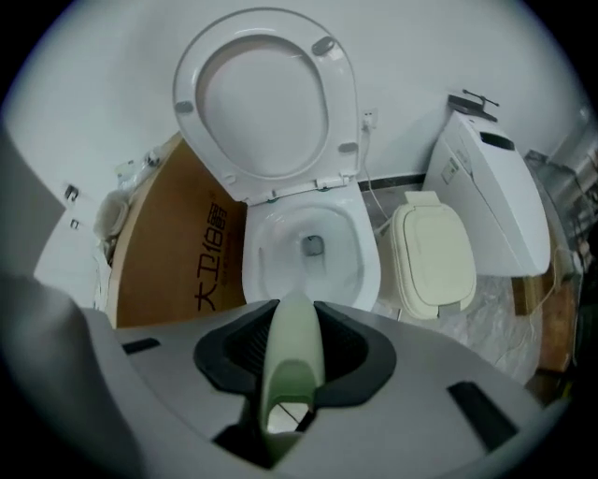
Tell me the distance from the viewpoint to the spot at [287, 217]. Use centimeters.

about 45.1 centimetres

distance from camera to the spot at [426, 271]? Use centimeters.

about 23.6 centimetres

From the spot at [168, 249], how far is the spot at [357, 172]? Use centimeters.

about 49.0 centimetres

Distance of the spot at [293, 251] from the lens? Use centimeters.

about 51.2 centimetres

